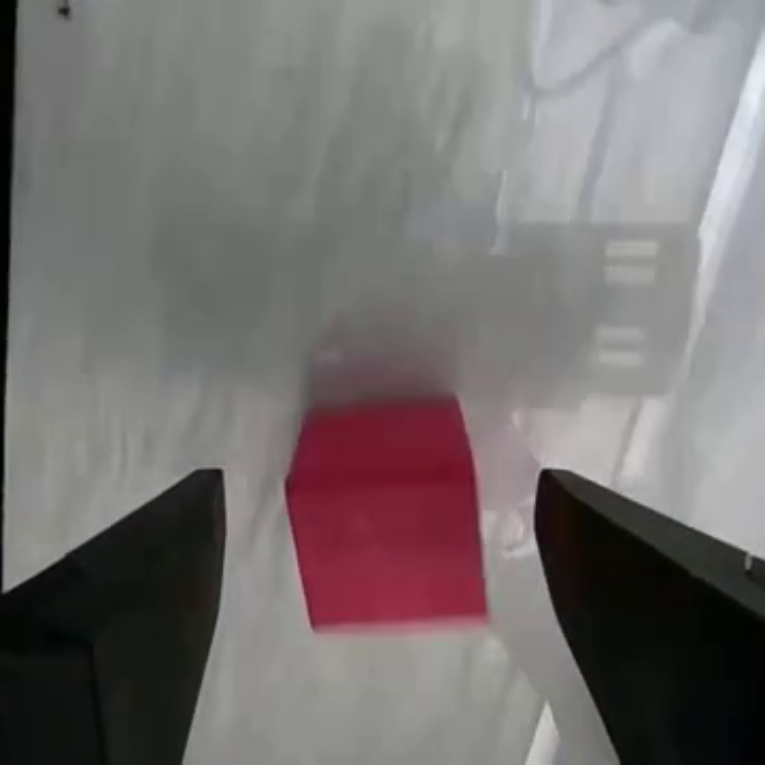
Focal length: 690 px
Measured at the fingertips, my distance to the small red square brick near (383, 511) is 0.2 cm.
